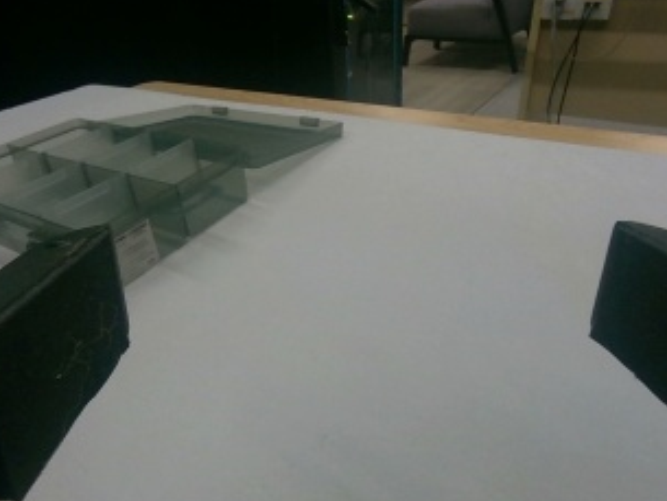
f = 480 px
[request] Camera distance of the spot at pixel x=556, y=377?
[reply] 19.7 cm
[request] ok so the spot at pixel x=151, y=414 and the spot at pixel x=574, y=443, which one is further away from the camera in this shot
[reply] the spot at pixel x=151, y=414
[request] How far off is the spot at pixel x=440, y=254 from the spot at pixel x=556, y=377?
[reply] 9.8 cm
[request] which one is more distant the spot at pixel x=440, y=254 or the spot at pixel x=512, y=44
[reply] the spot at pixel x=512, y=44
[request] Guess how far the spot at pixel x=285, y=482 is from the lens.
[reply] 16.9 cm
